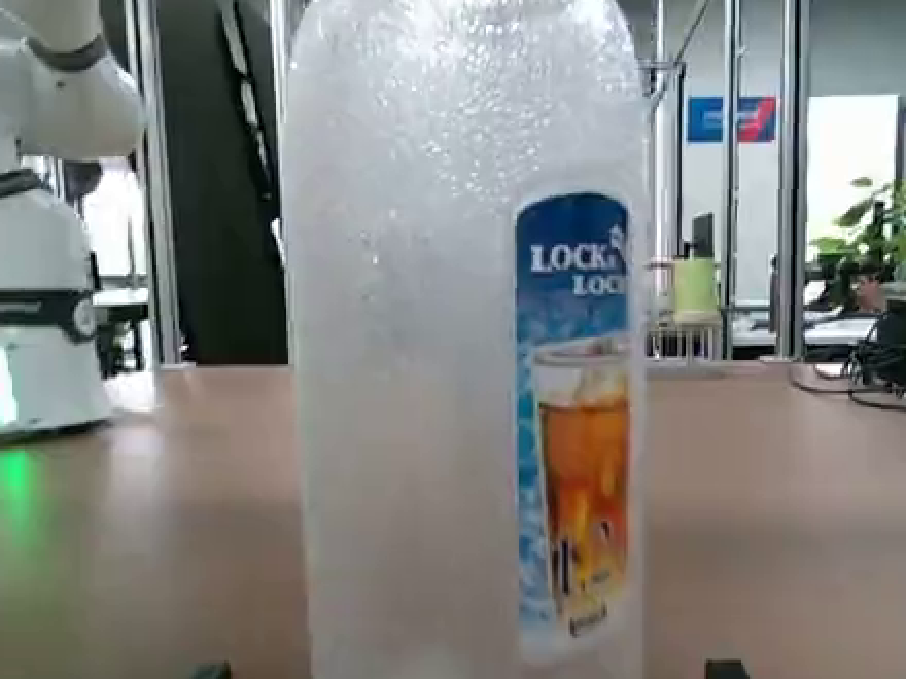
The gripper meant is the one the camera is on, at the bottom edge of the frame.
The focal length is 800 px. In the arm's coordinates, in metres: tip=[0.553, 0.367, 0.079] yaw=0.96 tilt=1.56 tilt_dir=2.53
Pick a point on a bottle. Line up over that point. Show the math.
Bottle: at (470, 389)
Where the gripper would land: below the image
Gap right in the image ≈ -0.002 m
Gap up in the image ≈ 0.020 m
Image right, in the arm's axes = (cos(yaw), sin(yaw)) = (cos(0.96), sin(0.96)) = (0.574, 0.819)
Image up, in the arm's axes = (-sin(yaw), cos(yaw)) = (-0.819, 0.574)
Move = gap right × image right + gap up × image up = -0.002 × (0.574, 0.819) + 0.020 × (-0.819, 0.574) = (-0.018, 0.010) m
Target = tip + move = (0.553, 0.367) + (-0.018, 0.010) = (0.535, 0.377) m
Length of the move = √((-0.018)² + 0.010²) = 0.021 m
Lined up to begin with (within 0.02 m)? 0.021 ≥ 0.02, so no
